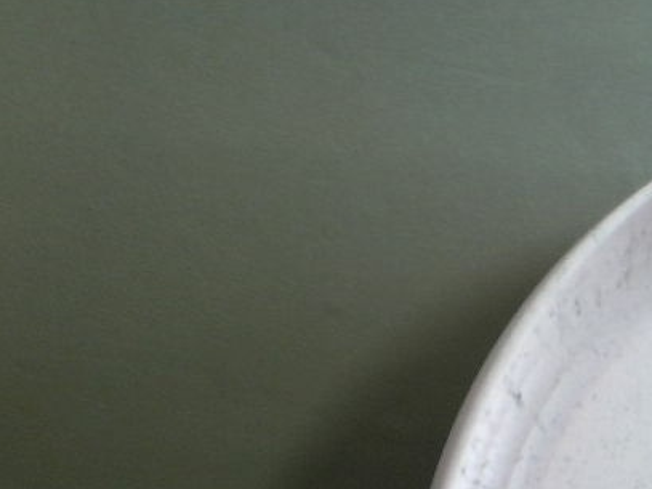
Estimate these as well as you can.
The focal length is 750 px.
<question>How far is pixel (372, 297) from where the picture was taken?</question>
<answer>18.4 centimeters</answer>
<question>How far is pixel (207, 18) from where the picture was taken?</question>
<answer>17.8 centimeters</answer>
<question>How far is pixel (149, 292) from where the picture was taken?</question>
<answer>17.6 centimeters</answer>
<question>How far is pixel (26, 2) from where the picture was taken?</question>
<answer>17.2 centimeters</answer>
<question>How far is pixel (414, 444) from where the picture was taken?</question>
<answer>18.6 centimeters</answer>
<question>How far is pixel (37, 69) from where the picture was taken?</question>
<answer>17.3 centimeters</answer>
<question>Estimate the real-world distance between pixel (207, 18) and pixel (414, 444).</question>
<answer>11.5 centimeters</answer>
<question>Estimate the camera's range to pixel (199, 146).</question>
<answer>17.8 centimeters</answer>
